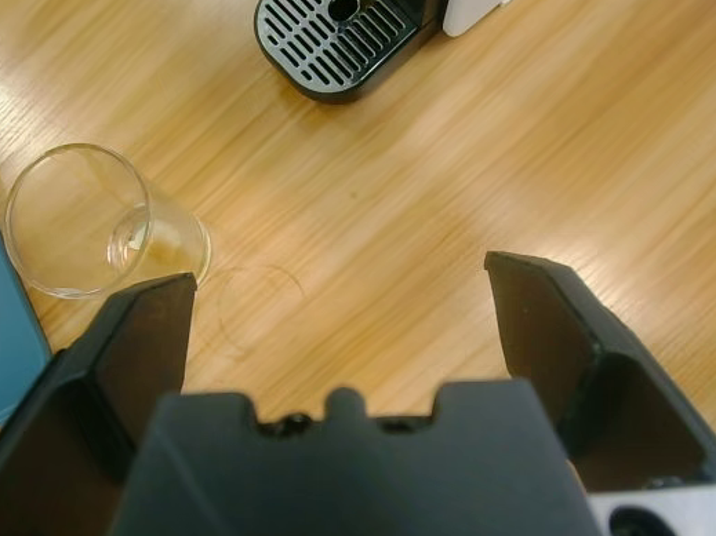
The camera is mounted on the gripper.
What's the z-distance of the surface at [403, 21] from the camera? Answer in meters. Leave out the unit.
0.251
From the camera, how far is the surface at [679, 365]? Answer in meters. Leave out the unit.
0.247
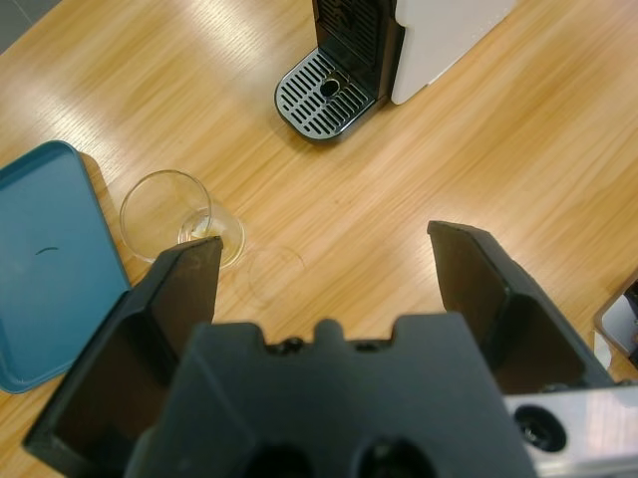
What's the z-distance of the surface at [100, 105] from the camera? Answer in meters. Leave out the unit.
0.323
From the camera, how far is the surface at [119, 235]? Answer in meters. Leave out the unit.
0.302
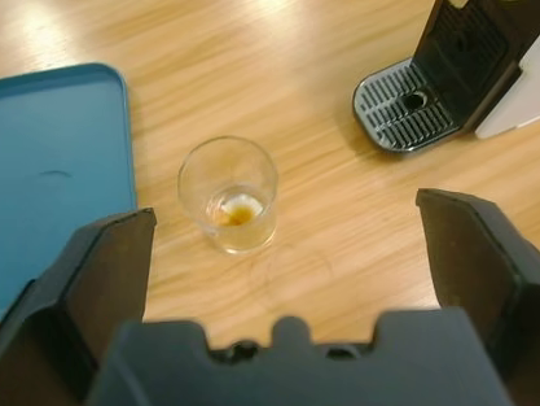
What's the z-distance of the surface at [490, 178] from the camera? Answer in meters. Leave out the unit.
0.342
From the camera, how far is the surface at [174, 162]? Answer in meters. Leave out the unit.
0.366
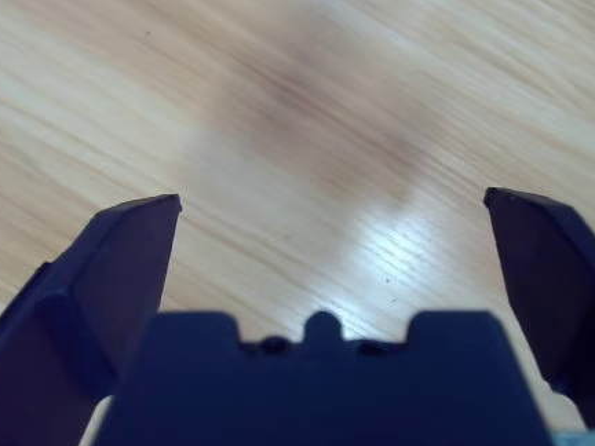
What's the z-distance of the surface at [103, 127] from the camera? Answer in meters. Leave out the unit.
0.221
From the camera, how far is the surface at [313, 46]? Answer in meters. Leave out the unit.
0.205
